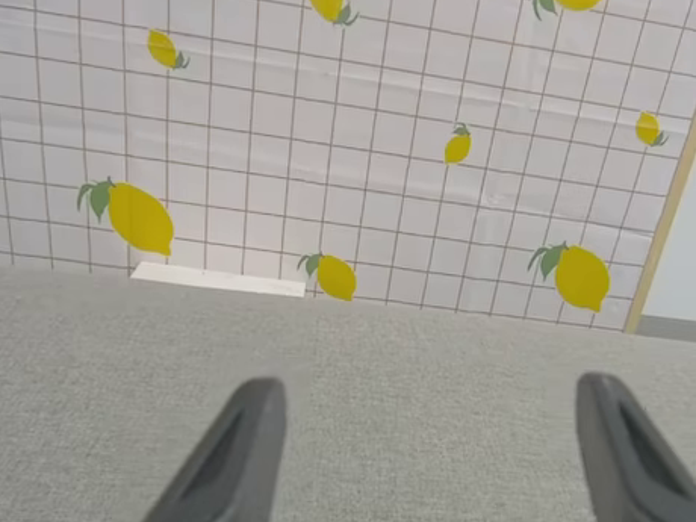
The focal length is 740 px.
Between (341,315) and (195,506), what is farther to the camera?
(341,315)

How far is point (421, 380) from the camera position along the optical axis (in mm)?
380

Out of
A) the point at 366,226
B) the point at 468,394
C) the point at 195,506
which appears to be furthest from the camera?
the point at 366,226

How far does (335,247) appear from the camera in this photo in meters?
0.970

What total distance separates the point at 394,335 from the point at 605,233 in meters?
0.615

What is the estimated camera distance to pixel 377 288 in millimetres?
980

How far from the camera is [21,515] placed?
0.876ft

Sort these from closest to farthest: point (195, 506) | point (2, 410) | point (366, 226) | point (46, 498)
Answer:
point (195, 506) < point (46, 498) < point (2, 410) < point (366, 226)

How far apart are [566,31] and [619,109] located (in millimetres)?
116

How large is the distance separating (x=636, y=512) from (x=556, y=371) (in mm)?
347

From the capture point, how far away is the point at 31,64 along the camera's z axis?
2.916ft

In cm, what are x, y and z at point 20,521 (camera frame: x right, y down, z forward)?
(-11.8, 9.4, 26.4)

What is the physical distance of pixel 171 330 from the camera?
40.3cm

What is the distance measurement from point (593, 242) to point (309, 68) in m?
0.423

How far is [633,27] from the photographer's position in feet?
2.823

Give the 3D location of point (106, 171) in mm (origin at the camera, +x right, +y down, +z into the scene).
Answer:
(-291, -108, 936)

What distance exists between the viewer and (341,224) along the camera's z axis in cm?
95.8

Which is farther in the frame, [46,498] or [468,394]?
[468,394]

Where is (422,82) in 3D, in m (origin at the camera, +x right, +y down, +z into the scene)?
(0.092, -0.210, 0.889)

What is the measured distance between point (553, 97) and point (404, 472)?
0.689 m

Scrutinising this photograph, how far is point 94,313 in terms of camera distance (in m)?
0.416

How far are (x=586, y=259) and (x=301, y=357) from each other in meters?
0.672
